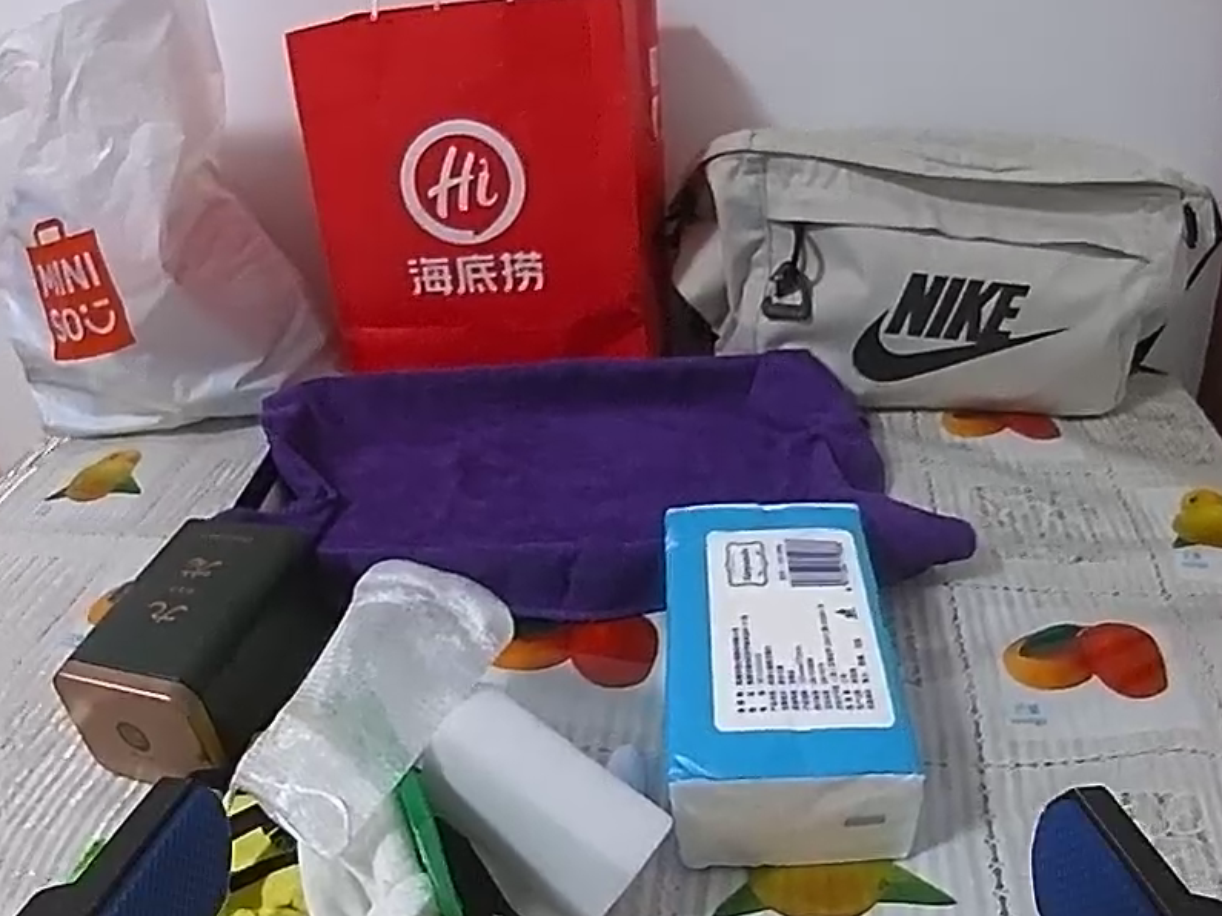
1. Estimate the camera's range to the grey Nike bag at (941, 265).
56.9 centimetres, roughly.
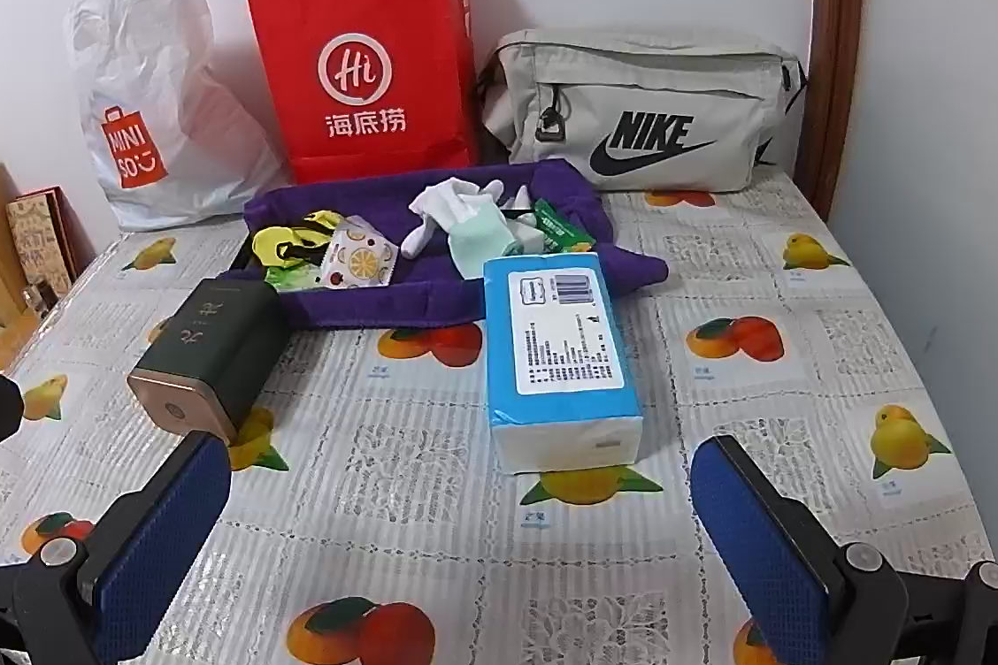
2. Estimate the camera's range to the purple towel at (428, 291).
43.6 centimetres, roughly.
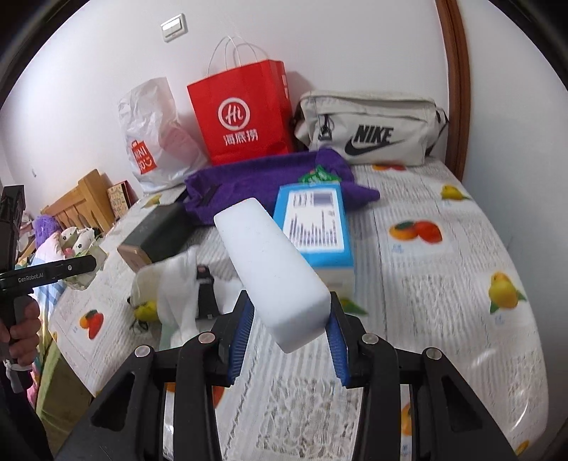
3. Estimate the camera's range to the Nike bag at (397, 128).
39.8 centimetres, roughly.
